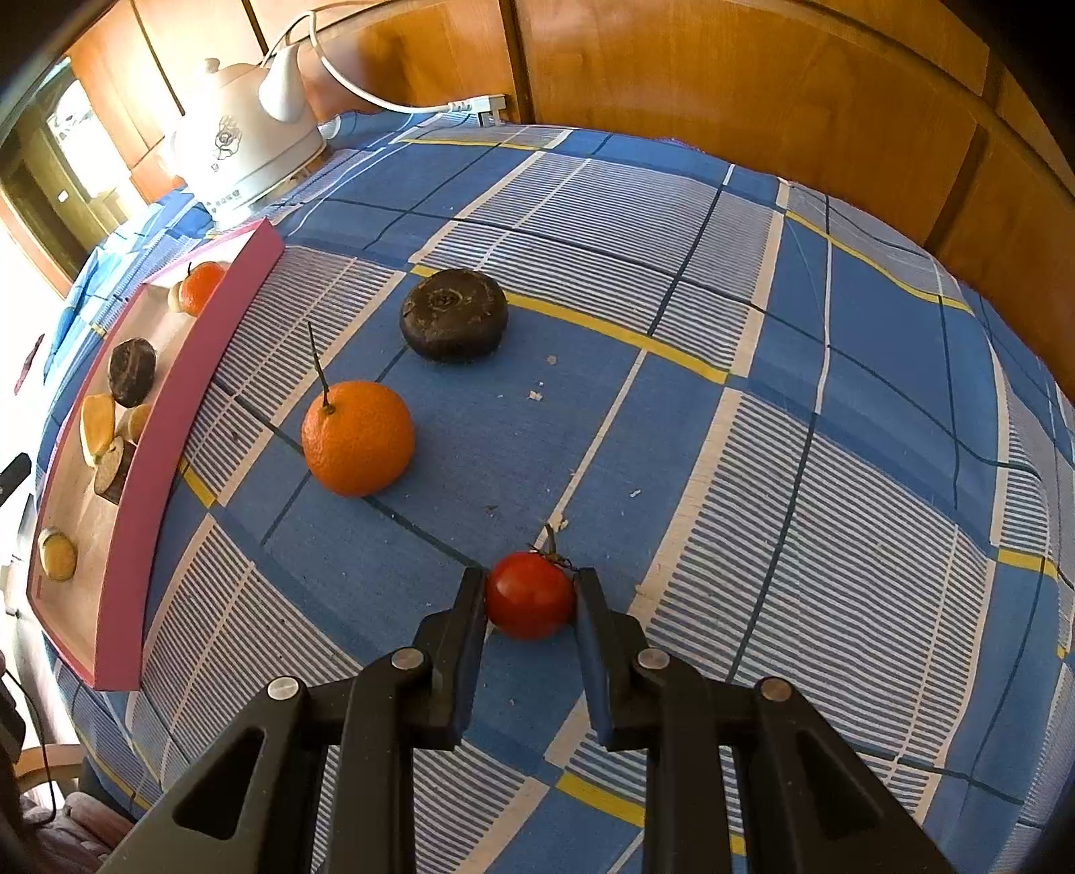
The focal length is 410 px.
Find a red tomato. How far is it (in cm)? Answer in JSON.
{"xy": [528, 593], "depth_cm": 10.7}
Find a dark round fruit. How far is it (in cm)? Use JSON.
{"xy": [453, 316], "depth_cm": 15.0}
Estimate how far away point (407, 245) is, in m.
0.204
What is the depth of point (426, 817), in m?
0.096
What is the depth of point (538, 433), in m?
0.150
